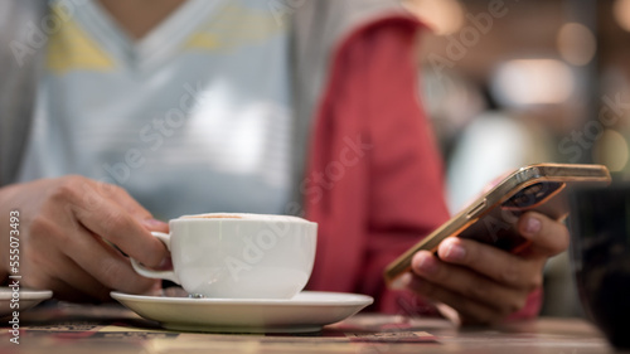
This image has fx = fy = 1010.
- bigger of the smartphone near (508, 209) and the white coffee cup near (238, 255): the smartphone
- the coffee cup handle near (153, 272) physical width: 2.8 centimeters
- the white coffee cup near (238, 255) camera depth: 59.2 centimeters
